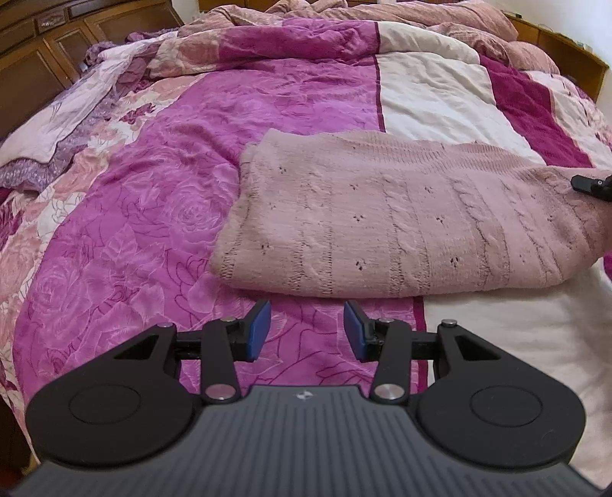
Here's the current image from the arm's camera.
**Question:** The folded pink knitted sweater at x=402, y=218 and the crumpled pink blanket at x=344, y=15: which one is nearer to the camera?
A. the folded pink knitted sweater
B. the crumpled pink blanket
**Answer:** A

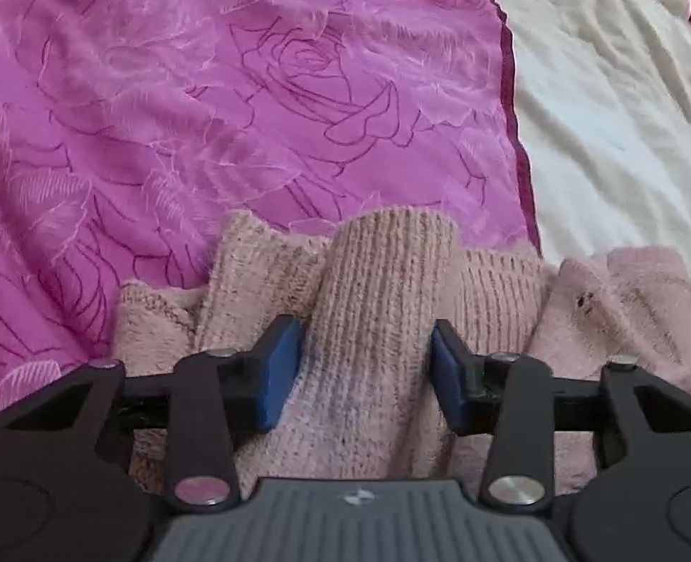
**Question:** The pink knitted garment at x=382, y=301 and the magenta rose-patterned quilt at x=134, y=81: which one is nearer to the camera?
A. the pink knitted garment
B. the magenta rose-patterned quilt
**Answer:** A

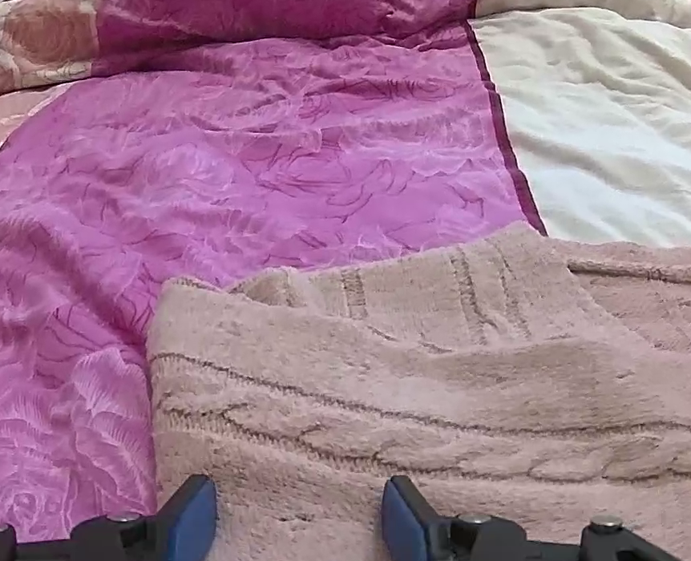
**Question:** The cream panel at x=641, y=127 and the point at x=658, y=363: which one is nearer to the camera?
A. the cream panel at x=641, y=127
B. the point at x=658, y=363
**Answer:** B

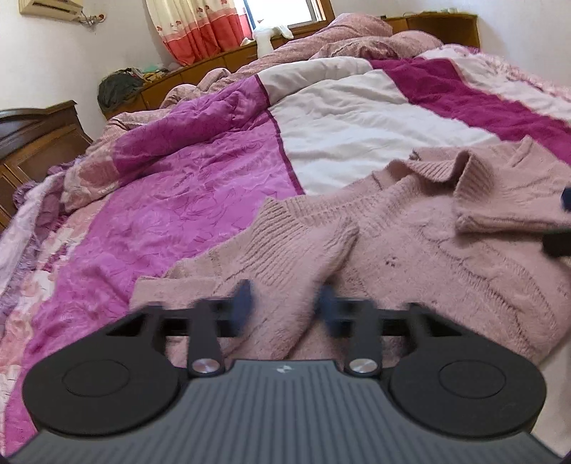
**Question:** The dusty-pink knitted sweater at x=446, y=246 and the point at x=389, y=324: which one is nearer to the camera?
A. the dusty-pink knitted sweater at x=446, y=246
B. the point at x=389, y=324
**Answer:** B

